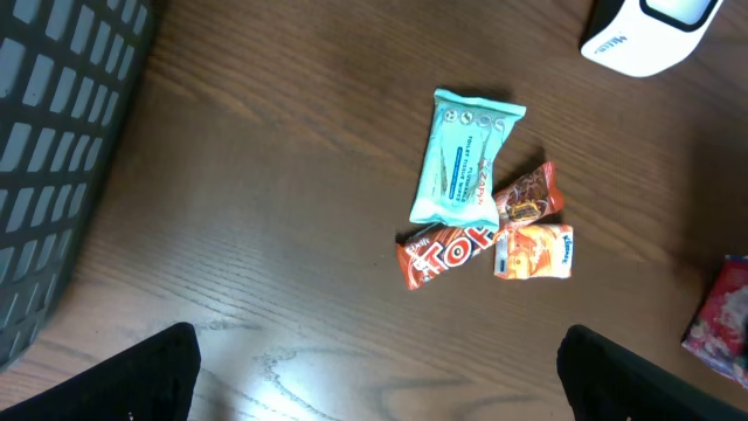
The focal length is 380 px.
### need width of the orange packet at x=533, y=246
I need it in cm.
5.1 centimeters

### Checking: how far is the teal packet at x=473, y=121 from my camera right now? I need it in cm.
34.6 centimeters

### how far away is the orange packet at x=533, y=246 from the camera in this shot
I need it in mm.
371 millimeters

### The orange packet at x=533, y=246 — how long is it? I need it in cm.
7.4 centimeters

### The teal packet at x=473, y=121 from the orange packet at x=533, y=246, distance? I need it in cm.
13.6 centimeters

